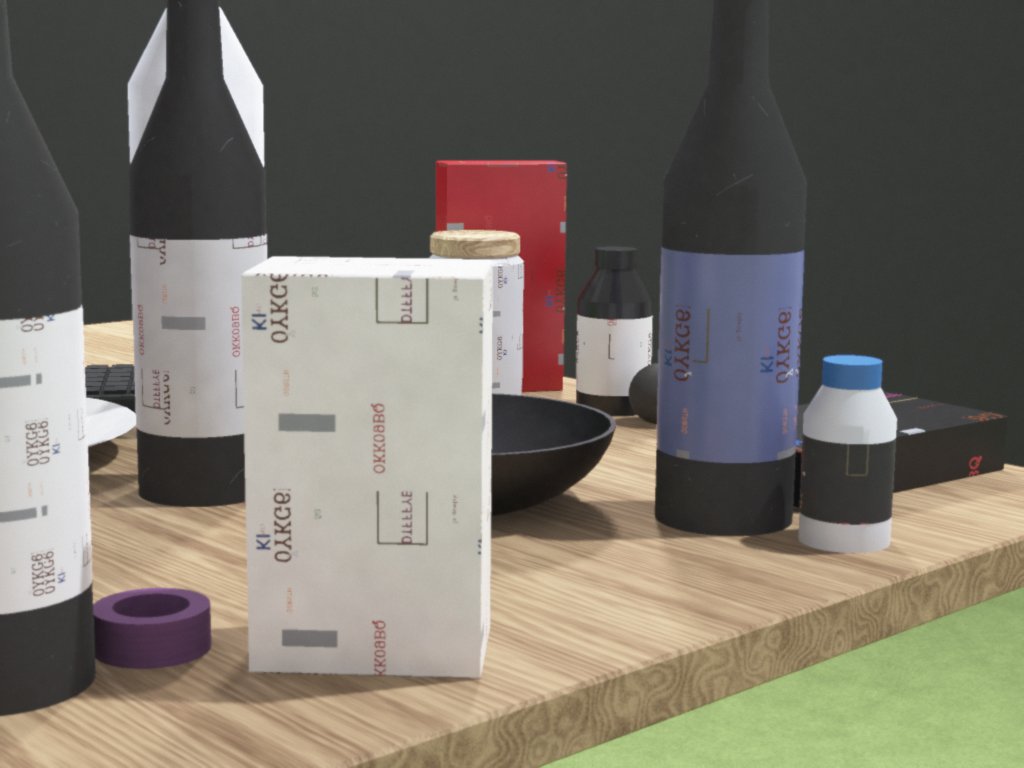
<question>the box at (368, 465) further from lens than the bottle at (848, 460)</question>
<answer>No</answer>
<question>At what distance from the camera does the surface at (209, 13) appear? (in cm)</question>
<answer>89.7</answer>
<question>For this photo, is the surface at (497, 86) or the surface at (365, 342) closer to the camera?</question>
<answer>surface at (365, 342)</answer>
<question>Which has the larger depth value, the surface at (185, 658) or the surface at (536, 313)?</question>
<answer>surface at (536, 313)</answer>
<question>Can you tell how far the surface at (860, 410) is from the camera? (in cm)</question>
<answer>83.3</answer>
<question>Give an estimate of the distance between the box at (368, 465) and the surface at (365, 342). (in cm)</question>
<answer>4.9</answer>
